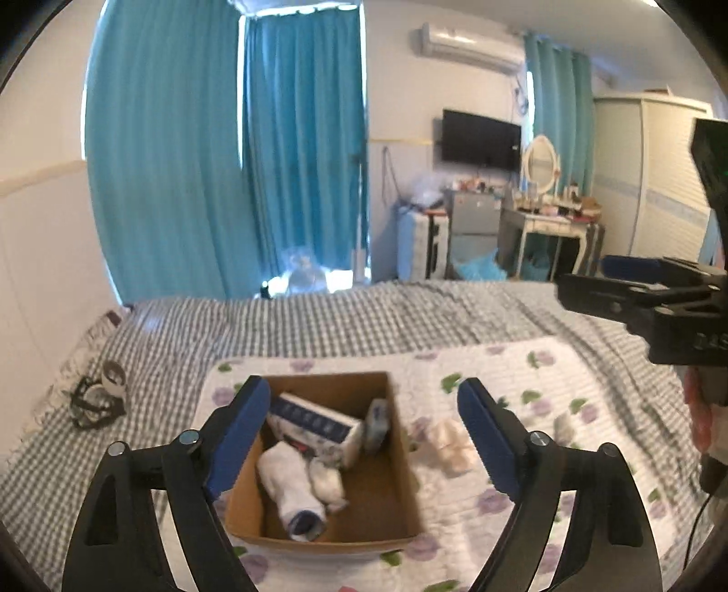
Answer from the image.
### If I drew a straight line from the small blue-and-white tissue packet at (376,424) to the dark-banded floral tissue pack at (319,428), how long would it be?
Just about 7.1 cm.

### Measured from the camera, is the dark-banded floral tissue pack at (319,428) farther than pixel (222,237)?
No.

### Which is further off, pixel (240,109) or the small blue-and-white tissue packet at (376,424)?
I'd go with pixel (240,109).

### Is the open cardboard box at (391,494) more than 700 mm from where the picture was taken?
No.

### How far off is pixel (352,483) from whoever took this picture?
I'd estimate 32.0 cm.

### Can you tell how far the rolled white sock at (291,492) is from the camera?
Around 25.9 cm.

